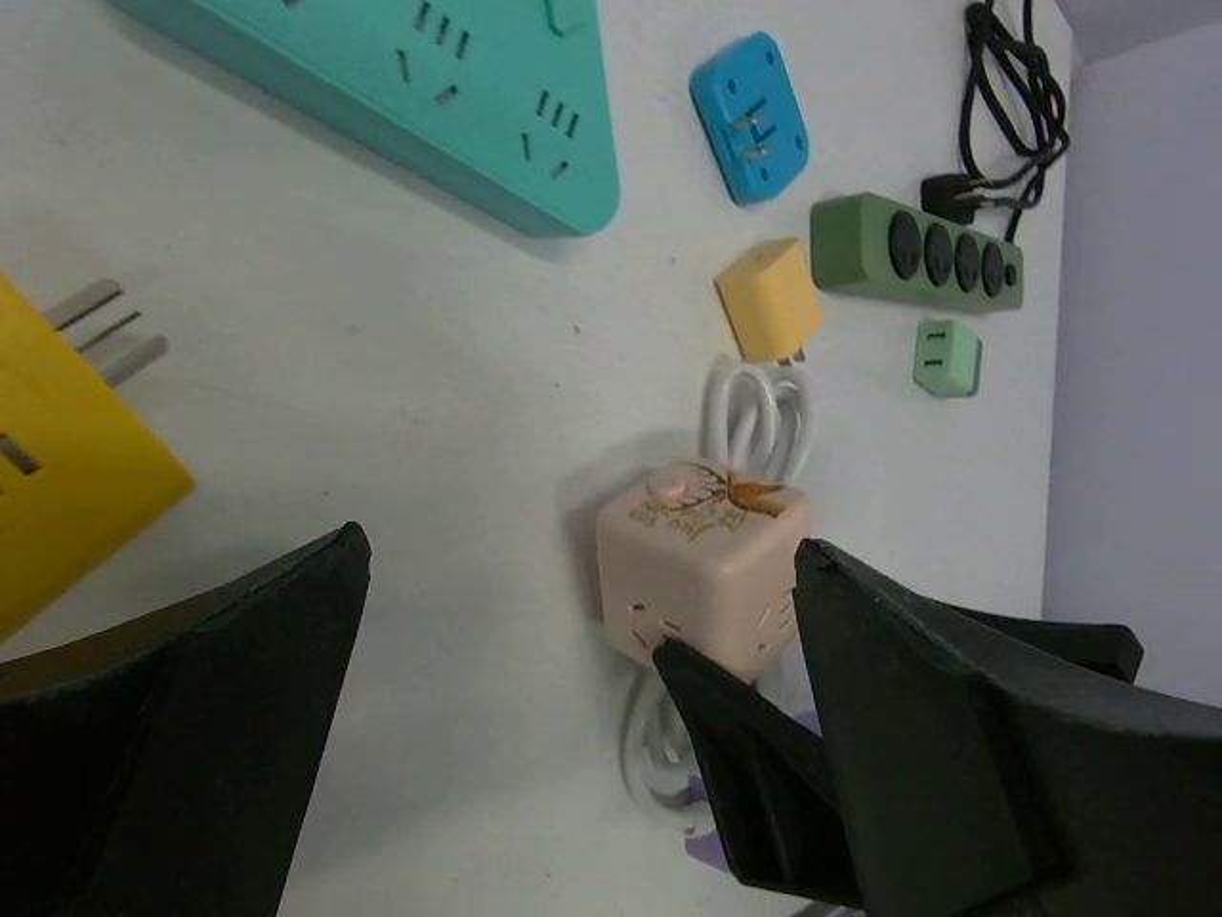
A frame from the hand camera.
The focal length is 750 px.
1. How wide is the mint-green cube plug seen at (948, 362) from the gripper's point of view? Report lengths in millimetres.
It's about 44 millimetres across.
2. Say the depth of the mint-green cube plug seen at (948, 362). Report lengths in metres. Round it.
It's 0.47 metres away.
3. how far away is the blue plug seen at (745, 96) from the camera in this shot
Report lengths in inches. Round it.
13 inches, roughly.
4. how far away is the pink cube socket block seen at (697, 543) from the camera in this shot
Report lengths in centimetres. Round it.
It's 23 centimetres away.
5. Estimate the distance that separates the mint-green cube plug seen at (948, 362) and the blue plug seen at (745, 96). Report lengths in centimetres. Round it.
Somewhere around 23 centimetres.
